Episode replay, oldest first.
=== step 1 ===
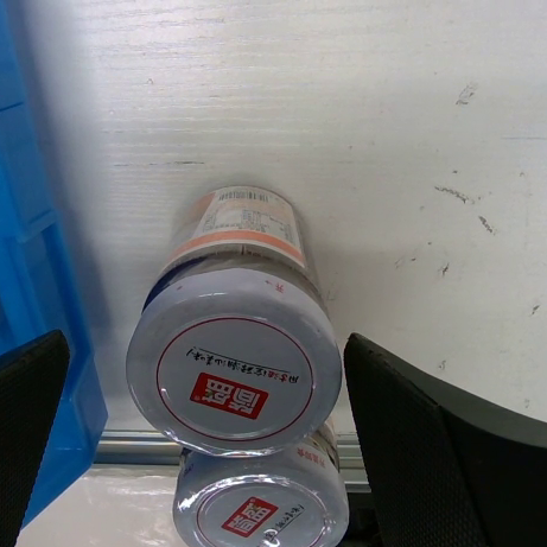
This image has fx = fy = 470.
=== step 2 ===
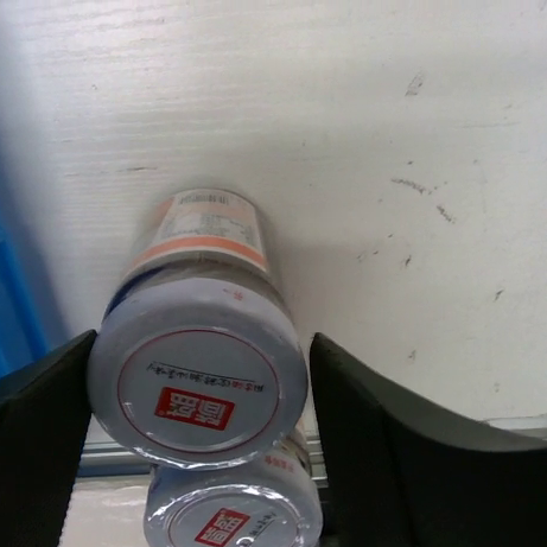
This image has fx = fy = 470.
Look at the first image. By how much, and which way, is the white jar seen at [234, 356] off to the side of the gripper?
right by 0.9 centimetres
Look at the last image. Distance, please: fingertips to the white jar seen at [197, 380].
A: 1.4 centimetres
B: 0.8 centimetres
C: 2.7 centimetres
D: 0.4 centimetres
C
